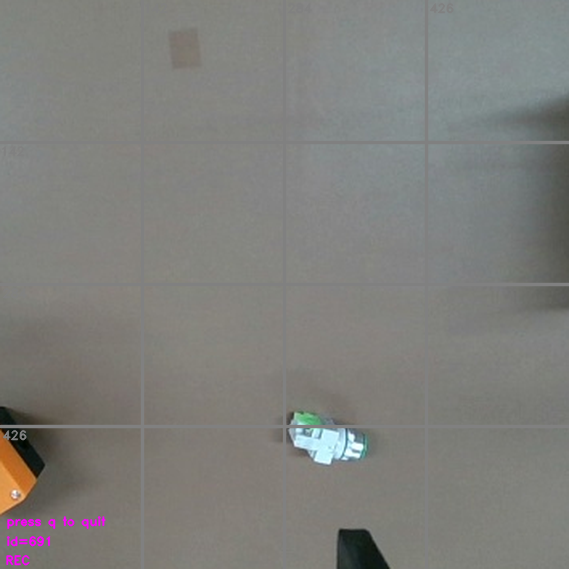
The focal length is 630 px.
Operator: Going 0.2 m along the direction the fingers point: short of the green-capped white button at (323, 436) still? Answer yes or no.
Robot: Yes
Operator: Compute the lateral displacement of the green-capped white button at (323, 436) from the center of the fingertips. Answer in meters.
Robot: 0.12 m right
